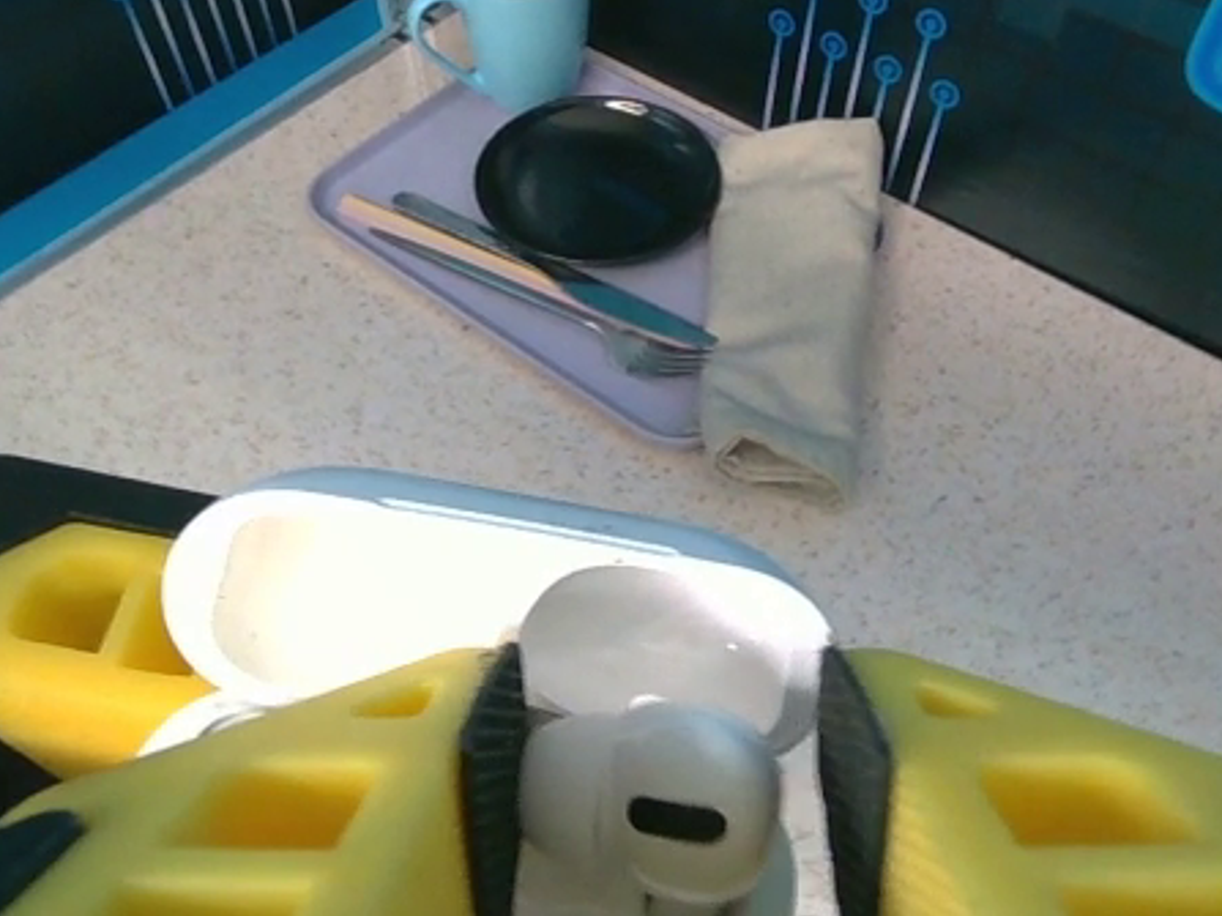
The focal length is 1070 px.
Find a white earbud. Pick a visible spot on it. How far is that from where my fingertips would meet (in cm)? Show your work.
Where the fingertips would meet: at (667, 701), depth ≈ 9.3 cm
White earbud: at (657, 791), depth ≈ 8.8 cm
Forward = object depth - fingertip depth = 8.8 - 9.3 = -0.5 cm
Right of the fingertips ≈ -0.1 cm
Down from the fingertips ≈ 0.6 cm
Straight-line distance = √(forward² + right² + down²) = √((-0.5)² + (-0.1)² + 0.6²) = 0.8 cm
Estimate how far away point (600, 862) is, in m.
0.09
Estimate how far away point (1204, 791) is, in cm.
6.4
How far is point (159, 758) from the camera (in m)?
0.07
